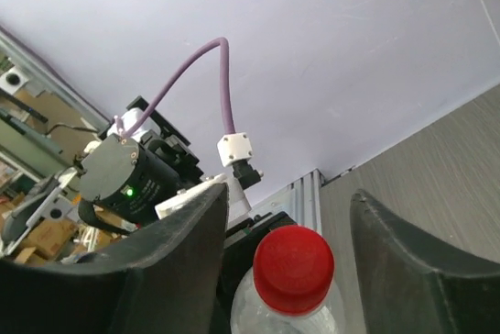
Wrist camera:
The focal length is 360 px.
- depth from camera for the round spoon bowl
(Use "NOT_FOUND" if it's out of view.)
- NOT_FOUND
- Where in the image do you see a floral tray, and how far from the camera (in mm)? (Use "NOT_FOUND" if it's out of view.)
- NOT_FOUND
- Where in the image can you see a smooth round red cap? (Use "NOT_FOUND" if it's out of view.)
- (293,263)
